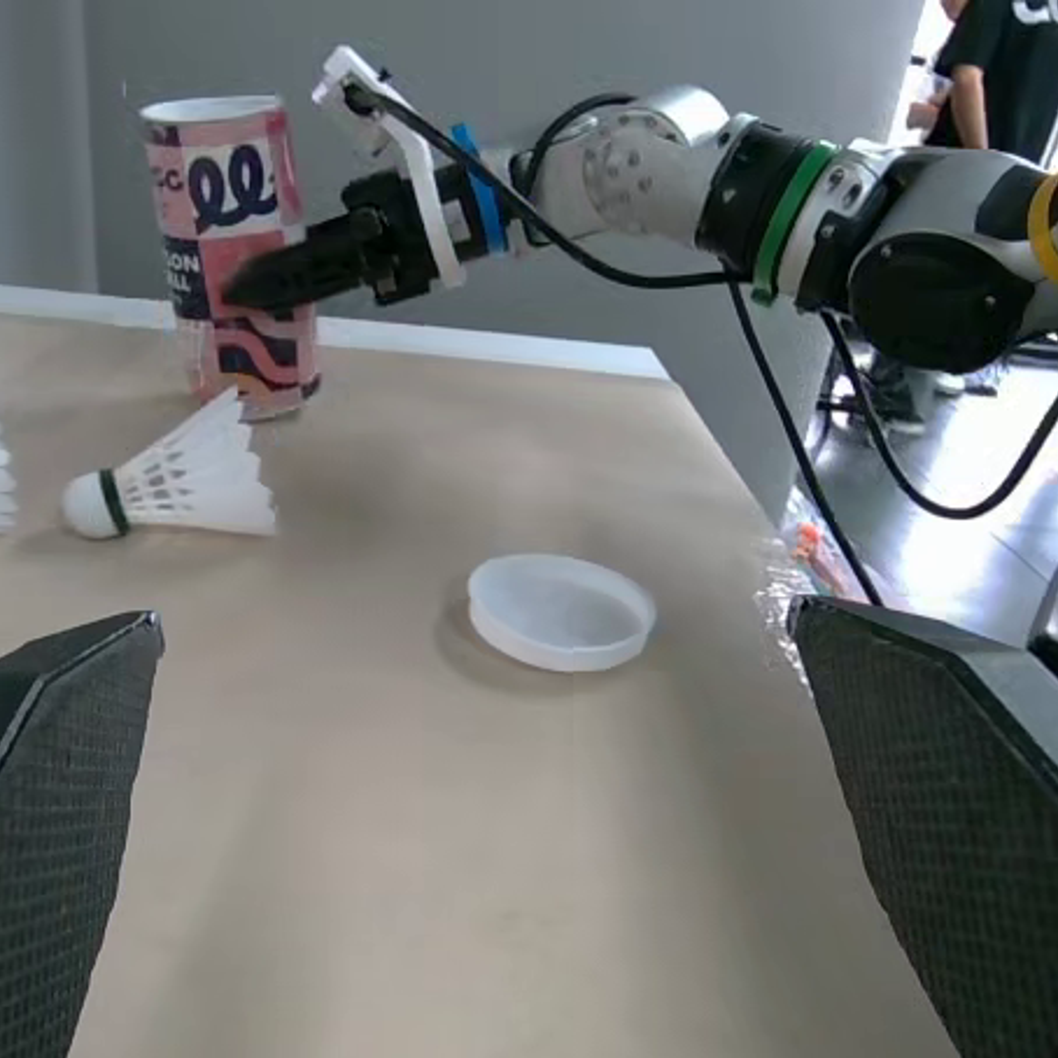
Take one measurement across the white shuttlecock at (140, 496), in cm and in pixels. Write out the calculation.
Actual span ≈ 7.3 cm
Endpoints: (68, 520), (257, 459)
Span in the image = √((257 - 68)² + (520 - 459)²) = 199 px
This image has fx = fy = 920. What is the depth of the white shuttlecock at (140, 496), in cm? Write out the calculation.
Depth = focal length × actual span / span in the image = 920 × 7.3 / 199 = 33.7 cm
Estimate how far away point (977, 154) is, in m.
0.355
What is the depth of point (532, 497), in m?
0.424
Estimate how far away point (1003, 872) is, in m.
0.067
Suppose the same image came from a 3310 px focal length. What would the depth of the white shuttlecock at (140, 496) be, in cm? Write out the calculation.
Depth = focal length × actual span / span in the image = 3310 × 7.3 / 199 = 121.4 cm
